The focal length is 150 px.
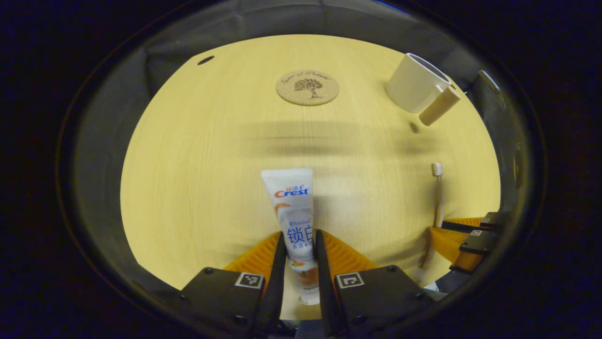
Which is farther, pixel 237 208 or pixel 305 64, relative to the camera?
pixel 305 64

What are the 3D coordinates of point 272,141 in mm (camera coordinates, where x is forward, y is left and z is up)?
(164, 32, 42)

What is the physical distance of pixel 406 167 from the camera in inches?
6.29

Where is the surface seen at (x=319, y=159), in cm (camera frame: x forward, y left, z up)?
(16.0, -2.0, 1.9)

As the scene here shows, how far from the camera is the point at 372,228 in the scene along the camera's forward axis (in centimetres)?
14.4

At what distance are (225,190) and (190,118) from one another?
15.2cm

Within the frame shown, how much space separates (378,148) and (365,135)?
24 mm

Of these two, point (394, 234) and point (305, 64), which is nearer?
point (394, 234)

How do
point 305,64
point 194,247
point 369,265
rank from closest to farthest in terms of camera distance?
point 369,265
point 194,247
point 305,64

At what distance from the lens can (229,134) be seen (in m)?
0.167

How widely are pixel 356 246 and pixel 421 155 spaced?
0.166 meters

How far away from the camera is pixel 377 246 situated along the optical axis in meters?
0.139

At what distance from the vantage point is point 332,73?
19.6cm

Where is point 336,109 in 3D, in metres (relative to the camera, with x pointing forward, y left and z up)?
(0.176, -0.045, 0.095)

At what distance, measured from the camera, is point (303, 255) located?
109 millimetres

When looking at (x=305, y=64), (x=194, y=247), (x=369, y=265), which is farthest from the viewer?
(x=305, y=64)

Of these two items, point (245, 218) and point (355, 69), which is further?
point (355, 69)

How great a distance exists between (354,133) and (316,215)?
4.57 inches

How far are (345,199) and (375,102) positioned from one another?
16.7cm

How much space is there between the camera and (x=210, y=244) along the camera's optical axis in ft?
0.451

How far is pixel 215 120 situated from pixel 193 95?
0.116 metres

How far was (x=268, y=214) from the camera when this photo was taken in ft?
0.483

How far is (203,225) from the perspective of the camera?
0.143 metres
